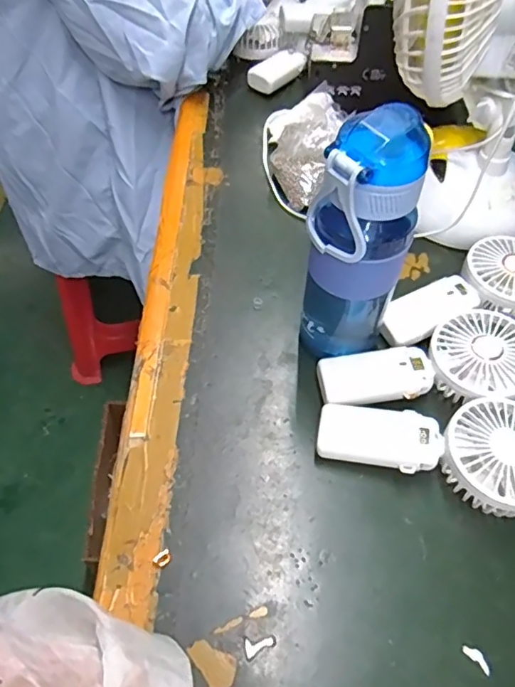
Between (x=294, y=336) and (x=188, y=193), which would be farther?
(x=188, y=193)

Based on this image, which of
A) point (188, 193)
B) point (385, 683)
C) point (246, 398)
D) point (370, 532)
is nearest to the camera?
point (385, 683)

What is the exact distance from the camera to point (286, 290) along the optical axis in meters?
0.55

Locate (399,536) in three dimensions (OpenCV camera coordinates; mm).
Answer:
(107, 146, 407)

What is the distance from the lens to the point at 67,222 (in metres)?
0.89

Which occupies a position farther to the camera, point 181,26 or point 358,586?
point 181,26

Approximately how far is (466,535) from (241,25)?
680 mm

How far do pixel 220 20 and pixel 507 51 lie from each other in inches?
14.75

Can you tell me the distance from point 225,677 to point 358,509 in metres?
0.15

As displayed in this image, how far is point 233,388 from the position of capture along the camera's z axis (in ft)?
1.59

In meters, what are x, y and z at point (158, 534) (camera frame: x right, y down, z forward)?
(-0.075, 0.144, 0.404)

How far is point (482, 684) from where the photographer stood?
0.35 m

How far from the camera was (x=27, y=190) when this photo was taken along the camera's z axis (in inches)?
34.70

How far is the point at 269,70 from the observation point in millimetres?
756

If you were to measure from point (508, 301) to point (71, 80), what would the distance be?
627mm

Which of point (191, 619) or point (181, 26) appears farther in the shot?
point (181, 26)

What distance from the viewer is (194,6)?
25.94 inches

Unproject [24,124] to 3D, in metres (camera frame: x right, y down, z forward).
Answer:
(-0.340, -0.320, 0.783)

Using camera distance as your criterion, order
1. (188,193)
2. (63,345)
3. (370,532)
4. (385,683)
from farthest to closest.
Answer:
(63,345), (188,193), (370,532), (385,683)

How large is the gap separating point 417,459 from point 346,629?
5.19 inches

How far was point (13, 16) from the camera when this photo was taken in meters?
0.69

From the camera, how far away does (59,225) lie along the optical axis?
89.9 cm

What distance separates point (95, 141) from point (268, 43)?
0.965 feet
